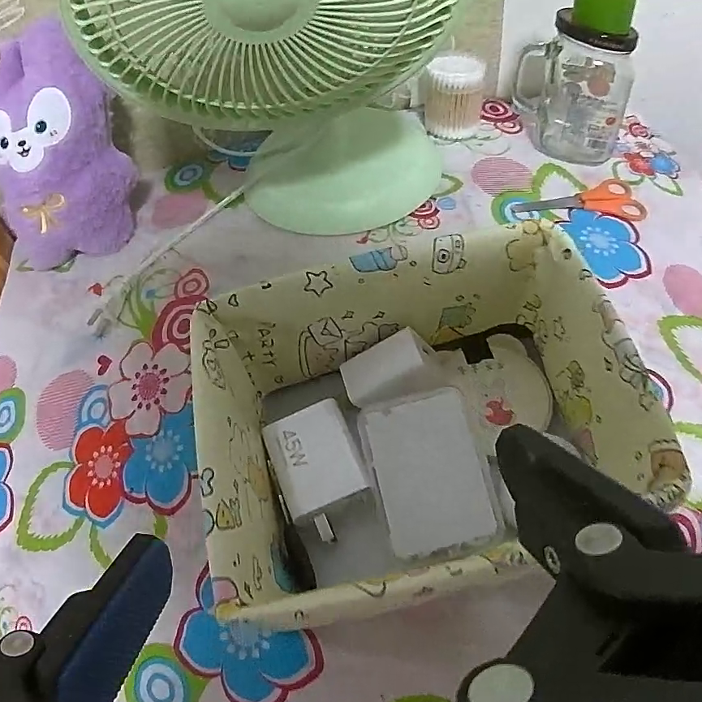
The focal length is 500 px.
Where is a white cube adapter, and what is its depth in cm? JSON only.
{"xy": [381, 365], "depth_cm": 26.5}
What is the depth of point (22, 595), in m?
0.27
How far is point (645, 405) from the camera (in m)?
0.19
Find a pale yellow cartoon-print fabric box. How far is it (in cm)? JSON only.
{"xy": [280, 320], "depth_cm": 24.8}
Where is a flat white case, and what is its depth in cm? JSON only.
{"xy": [425, 481], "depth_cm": 23.8}
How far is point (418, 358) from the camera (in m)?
0.26
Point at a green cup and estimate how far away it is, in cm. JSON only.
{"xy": [605, 5], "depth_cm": 26.2}
